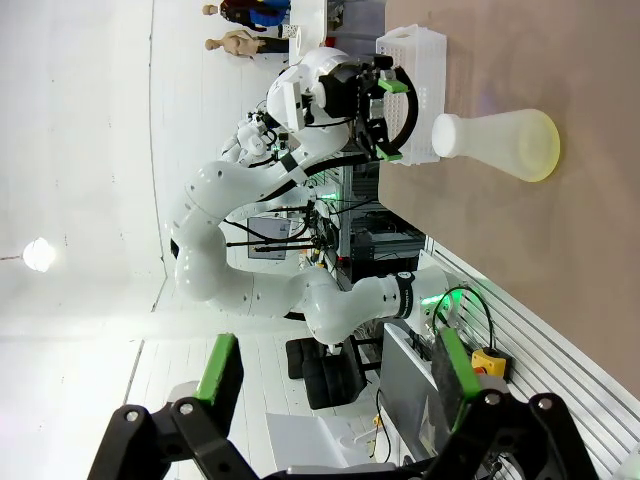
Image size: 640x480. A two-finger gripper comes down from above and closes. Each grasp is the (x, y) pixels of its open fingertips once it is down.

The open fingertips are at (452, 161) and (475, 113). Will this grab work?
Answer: Yes

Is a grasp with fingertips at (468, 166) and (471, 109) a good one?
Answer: Yes

